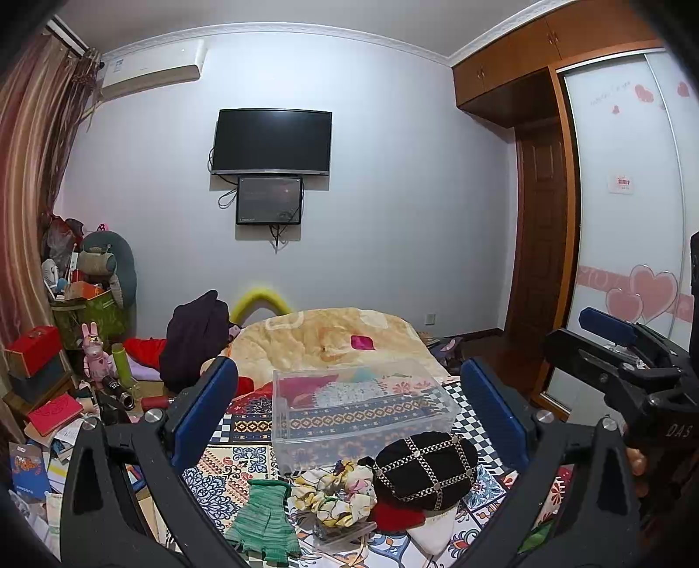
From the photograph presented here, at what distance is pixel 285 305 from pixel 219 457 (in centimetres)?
143.2

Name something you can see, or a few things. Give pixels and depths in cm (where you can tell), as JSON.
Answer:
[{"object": "patterned bedspread", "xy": [245, 458], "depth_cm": 30.1}, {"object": "floral scrunchie", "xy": [336, 493], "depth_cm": 22.1}, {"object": "clear plastic box", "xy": [362, 414]}, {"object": "green knitted glove", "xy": [261, 520]}]

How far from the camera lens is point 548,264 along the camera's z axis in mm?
1739

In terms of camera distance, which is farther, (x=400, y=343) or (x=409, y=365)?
(x=400, y=343)

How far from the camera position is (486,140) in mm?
1919

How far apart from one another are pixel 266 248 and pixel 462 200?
1.529m

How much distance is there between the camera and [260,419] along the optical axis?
391 millimetres

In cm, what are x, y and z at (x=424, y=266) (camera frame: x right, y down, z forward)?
(55.6, -11.6, 196.1)

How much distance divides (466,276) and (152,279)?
7.762ft

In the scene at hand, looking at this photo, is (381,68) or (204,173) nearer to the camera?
(204,173)

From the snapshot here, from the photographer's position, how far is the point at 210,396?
8.3 cm

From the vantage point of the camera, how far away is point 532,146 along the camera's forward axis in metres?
1.751

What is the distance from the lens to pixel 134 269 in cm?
129.9

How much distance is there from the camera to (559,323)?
1121 mm

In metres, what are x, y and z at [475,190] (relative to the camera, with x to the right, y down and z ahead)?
(1.045, -0.759, 1.968)

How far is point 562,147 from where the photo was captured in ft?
4.670

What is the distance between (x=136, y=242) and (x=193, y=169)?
0.608 meters

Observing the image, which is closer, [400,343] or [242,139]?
[400,343]
